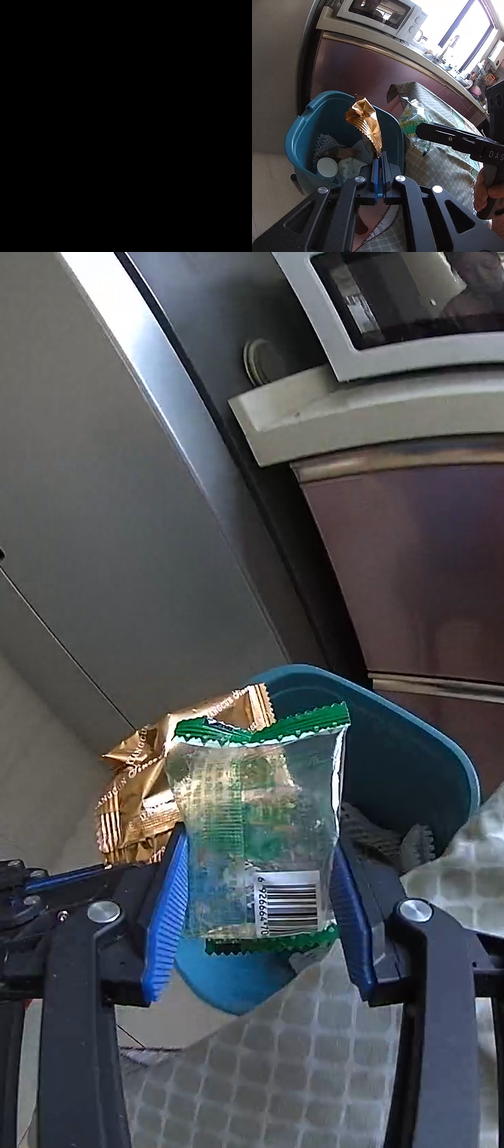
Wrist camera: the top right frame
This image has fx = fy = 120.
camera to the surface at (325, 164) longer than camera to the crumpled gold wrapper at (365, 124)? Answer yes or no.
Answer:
yes
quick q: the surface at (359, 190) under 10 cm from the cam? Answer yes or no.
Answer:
yes
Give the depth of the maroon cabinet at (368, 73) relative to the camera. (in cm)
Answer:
About 46.8 cm.
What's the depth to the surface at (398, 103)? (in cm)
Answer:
The depth is 40.4 cm.
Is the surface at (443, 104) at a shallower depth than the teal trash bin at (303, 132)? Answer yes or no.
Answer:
no
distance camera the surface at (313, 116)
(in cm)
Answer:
20.3 cm or so.
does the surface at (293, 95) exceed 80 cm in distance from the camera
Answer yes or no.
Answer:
no
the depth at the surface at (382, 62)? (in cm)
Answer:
The surface at (382, 62) sits about 43.8 cm away.
